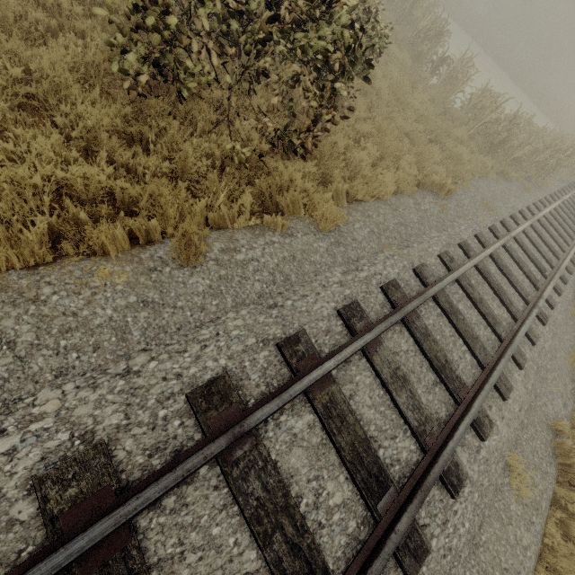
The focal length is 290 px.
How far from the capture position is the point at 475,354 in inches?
183

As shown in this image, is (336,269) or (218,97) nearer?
(336,269)

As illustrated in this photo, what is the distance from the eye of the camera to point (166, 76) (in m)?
4.45

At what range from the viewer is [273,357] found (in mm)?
3055

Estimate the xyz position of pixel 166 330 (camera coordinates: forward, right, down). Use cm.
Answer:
(283, -119, 42)

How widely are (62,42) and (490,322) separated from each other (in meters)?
8.43

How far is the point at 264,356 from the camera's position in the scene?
302 cm

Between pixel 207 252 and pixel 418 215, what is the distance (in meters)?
4.96

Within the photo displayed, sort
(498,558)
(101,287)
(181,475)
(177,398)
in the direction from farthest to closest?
(498,558), (101,287), (177,398), (181,475)

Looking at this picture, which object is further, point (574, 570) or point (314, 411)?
point (574, 570)

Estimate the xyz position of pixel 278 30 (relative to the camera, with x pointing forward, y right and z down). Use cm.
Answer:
(378, -12, -339)

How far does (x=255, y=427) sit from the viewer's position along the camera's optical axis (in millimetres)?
2586

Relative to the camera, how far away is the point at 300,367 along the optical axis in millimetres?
3076

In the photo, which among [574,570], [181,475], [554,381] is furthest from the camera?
[554,381]

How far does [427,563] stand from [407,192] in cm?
653

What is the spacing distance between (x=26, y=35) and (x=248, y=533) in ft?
21.8

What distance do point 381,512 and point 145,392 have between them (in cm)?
249

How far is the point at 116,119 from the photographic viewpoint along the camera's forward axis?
12.8ft

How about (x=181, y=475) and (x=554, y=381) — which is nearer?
(x=181, y=475)

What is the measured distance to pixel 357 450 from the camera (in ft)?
9.70

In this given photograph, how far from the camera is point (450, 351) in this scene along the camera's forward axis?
449 centimetres

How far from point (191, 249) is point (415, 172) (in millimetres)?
6758

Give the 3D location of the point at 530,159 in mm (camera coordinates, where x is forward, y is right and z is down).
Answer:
(11977, 10124, -5333)
